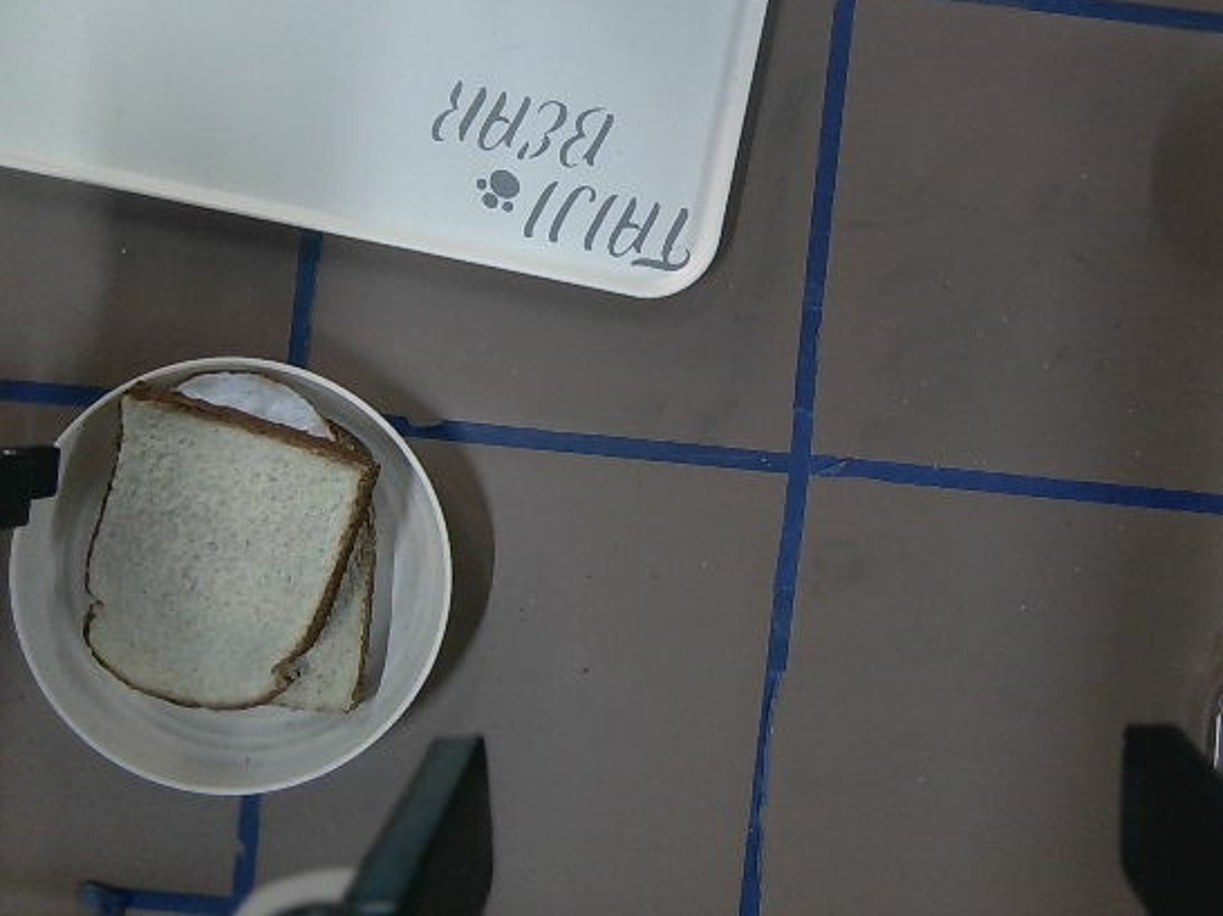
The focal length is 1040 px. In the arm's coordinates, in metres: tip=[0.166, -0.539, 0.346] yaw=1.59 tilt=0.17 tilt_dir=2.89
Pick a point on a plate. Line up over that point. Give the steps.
Plate: pixel (256, 749)
Spot straight below the gripper: (716, 538)
Error right in the picture ≈ -0.220 m
Error up in the picture ≈ -0.095 m
Picture right, in the arm's axes = (cos(yaw), sin(yaw)) = (cos(1.59), sin(1.59)) = (-0.019, 1.000)
Picture up, in the arm's axes = (-sin(yaw), cos(yaw)) = (-1.000, -0.019)
Move = error right * picture right + error up * picture up = -0.220 * (-0.019, 1.000) + (-0.095) * (-1.000, -0.019) = (0.099, -0.218) m
New position = tip + move = (0.166, -0.539) + (0.099, -0.218) = (0.265, -0.757) m
Distance to move = sqrt(0.099^2 + (-0.218)^2) = 0.239 m
Lined up before the move (within 0.02 m)? 0.239 >= 0.02, so no
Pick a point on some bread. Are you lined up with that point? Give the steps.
Bread: pixel (231, 518)
Spot straight below the gripper: (716, 538)
Error right in the picture ≈ -0.214 m
Error up in the picture ≈ 0.017 m
Picture right, in the arm's axes = (cos(yaw), sin(yaw)) = (cos(1.59), sin(1.59)) = (-0.019, 1.000)
Picture up, in the arm's axes = (-sin(yaw), cos(yaw)) = (-1.000, -0.019)
Move = error right * picture right + error up * picture up = -0.214 * (-0.019, 1.000) + 0.017 * (-1.000, -0.019) = (-0.013, -0.214) m
New position = tip + move = (0.166, -0.539) + (-0.013, -0.214) = (0.153, -0.753) m
Distance to move = sqrt((-0.013)^2 + (-0.214)^2) = 0.214 m
Lined up (within 0.02 m)? 0.214 >= 0.02, so no
